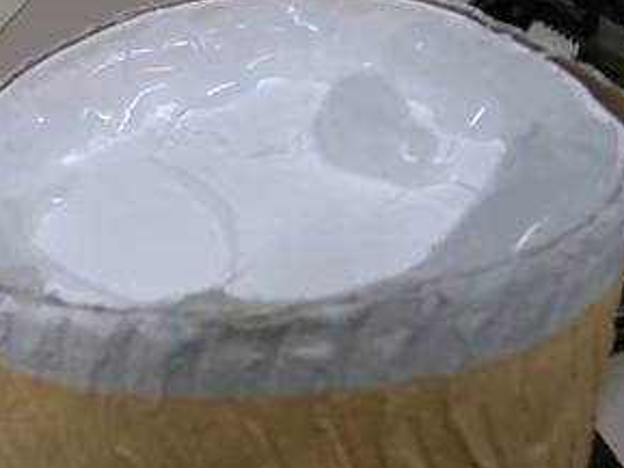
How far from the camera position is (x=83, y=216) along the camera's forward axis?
66 millimetres

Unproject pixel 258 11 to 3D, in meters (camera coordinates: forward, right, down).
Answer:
(0.082, -0.005, -0.020)

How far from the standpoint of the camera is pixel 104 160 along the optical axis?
7.2cm

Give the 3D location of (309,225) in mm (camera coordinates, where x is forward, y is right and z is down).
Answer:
(66, 0, -1)

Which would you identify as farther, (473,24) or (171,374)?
(473,24)

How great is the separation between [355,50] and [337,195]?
0.02 meters

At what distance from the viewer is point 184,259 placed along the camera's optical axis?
0.06 m

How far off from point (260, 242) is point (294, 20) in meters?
0.03

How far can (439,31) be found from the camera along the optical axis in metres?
0.08

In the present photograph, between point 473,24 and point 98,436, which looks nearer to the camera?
point 98,436

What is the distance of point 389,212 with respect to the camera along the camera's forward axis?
0.07 metres

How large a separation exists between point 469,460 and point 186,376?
19mm

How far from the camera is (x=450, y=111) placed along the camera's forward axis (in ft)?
0.24

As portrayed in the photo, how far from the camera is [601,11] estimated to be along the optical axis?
0.20 meters

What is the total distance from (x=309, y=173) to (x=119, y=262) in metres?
0.02

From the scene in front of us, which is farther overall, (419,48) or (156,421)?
(419,48)

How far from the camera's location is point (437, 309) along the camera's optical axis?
0.170 ft

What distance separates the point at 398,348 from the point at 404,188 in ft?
0.06

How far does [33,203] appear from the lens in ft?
0.22

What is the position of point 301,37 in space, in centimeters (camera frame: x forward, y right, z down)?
(8.0, -0.1, -1.8)
